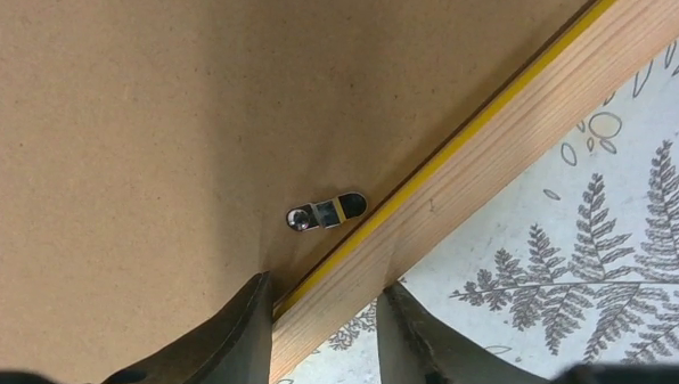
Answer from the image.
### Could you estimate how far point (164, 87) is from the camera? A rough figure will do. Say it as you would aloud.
one hundred thirty-two millimetres

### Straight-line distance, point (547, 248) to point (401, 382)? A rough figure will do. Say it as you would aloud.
seventy-three millimetres

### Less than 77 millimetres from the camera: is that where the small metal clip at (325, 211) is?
nope

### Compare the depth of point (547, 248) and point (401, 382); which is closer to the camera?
point (401, 382)

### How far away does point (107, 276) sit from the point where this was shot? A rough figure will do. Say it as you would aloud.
one hundred fifty-eight millimetres

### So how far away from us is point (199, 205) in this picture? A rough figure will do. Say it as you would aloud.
one hundred forty-five millimetres

